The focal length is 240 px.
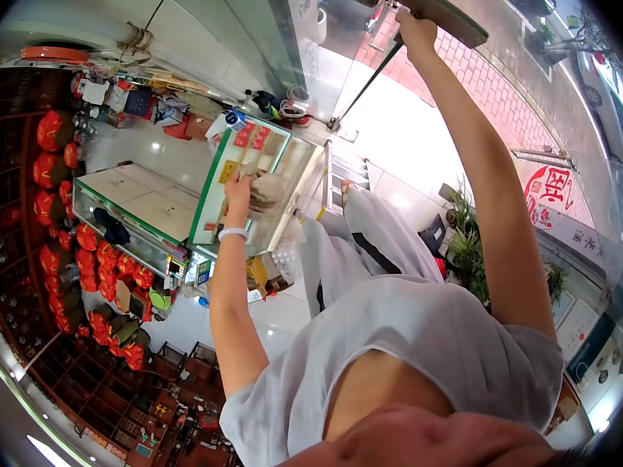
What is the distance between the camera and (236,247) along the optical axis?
1.402 feet

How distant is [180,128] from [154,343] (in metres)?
2.933

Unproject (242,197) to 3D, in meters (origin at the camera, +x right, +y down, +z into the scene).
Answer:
(-0.144, -0.075, 0.481)

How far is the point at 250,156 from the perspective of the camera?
140.3 cm

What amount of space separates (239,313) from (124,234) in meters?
1.660

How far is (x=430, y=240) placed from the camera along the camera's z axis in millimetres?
2153

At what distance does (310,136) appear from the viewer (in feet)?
6.690

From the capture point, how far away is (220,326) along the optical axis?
32.9 centimetres

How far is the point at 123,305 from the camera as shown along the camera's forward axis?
2.149 meters

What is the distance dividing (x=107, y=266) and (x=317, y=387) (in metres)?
3.050

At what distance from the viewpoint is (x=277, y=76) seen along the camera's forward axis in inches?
55.90

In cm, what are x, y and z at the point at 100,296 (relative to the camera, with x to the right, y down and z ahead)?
(-271.9, 83.5, 210.0)

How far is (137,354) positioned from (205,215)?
274.4 cm

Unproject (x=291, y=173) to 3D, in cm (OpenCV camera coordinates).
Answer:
(-14.1, -43.7, 169.6)

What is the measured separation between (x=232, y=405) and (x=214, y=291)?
8.14 inches

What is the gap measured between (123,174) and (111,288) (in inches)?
61.46

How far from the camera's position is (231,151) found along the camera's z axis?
1300mm

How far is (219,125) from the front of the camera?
1734 mm
